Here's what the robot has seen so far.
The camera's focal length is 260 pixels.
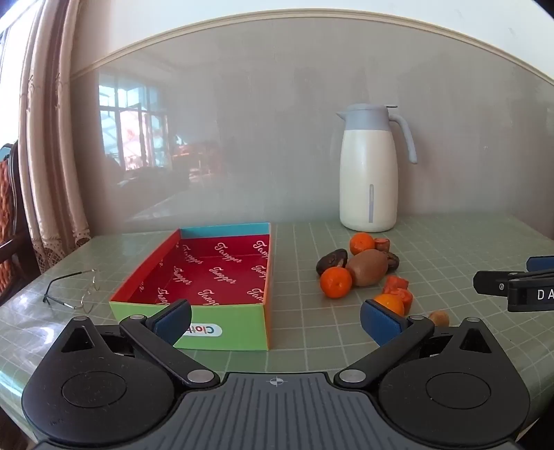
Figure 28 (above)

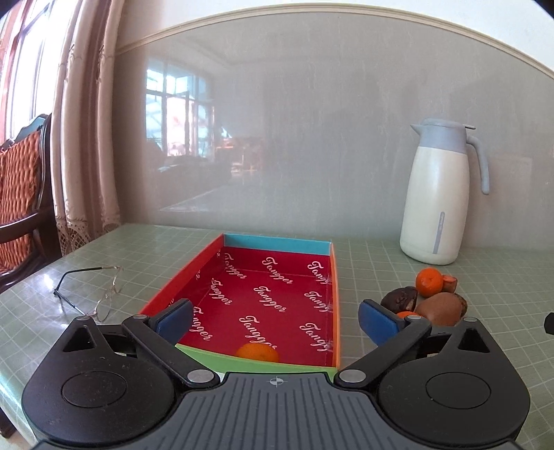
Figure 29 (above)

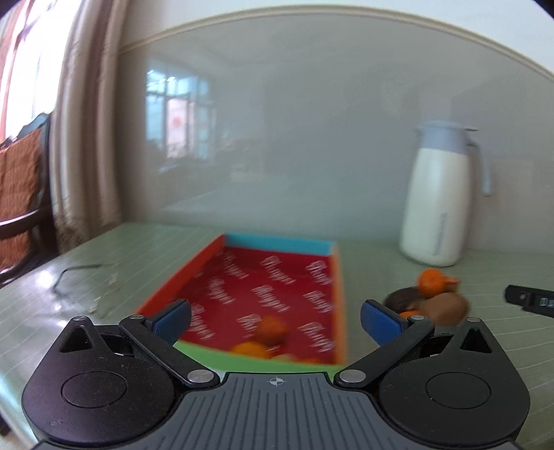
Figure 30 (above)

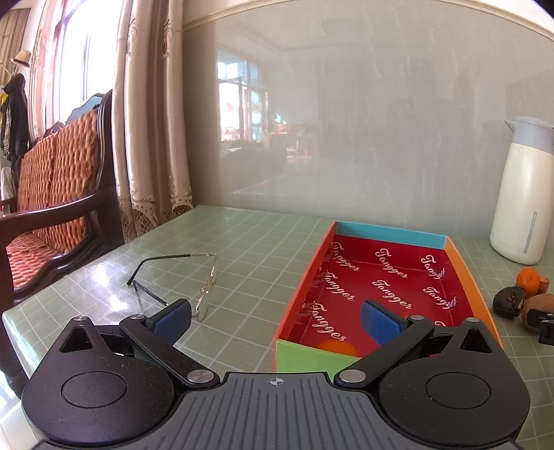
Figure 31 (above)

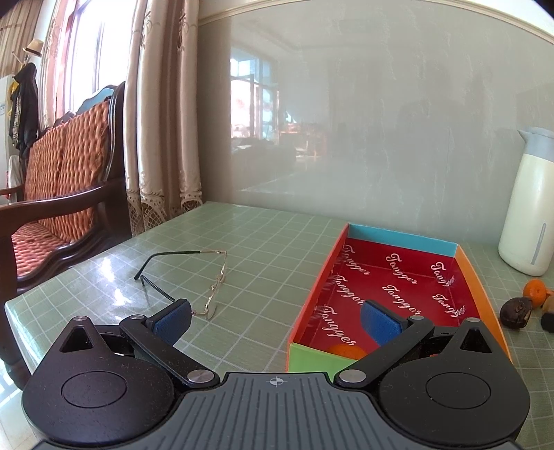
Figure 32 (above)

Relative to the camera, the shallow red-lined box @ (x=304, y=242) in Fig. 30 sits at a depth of 0.359 metres.
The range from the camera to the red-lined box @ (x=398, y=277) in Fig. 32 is 0.312 metres.
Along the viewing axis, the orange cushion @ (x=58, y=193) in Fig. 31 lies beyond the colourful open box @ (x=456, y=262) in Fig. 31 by 0.478 metres.
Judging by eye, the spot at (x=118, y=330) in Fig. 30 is 0.083 metres from the camera.
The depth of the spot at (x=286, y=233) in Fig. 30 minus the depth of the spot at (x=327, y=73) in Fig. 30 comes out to 0.130 metres.
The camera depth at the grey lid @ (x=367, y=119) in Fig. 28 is 0.432 metres.
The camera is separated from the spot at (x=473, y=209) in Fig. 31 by 0.424 metres.
